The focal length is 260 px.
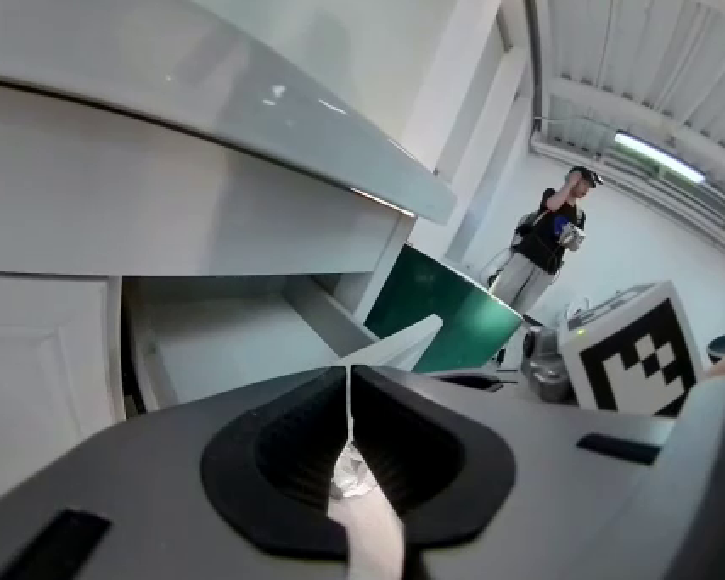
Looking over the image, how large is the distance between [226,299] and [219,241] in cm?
21.2

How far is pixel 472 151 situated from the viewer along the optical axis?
5.806ft

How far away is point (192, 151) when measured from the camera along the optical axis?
4.03 inches

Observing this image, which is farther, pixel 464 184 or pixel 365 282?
pixel 464 184

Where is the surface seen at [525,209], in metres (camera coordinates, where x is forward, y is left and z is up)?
(3.104, -2.272, 1.046)

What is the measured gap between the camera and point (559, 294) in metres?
3.04

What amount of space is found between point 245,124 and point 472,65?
1537 millimetres

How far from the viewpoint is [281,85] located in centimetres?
8.5

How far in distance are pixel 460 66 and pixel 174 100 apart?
1.51 meters

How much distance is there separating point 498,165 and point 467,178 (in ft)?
2.55

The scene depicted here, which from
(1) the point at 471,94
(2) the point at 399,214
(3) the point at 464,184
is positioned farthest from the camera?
(3) the point at 464,184

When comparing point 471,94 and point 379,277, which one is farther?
point 471,94

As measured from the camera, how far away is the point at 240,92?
0.249ft

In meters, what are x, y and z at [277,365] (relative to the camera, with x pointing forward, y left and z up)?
(0.296, 0.100, -0.092)

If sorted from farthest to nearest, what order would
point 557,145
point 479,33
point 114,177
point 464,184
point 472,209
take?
point 557,145
point 472,209
point 464,184
point 479,33
point 114,177

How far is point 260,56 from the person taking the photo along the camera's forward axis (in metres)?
0.07

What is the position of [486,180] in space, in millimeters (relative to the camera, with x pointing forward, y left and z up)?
(2317, -1281, 1079)

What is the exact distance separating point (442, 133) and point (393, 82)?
1.253 ft

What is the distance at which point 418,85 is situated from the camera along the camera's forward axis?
1.01 m

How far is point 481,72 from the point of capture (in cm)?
137.6

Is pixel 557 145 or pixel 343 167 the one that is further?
pixel 557 145

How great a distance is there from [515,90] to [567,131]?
6.106 ft

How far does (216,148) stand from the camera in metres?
0.11
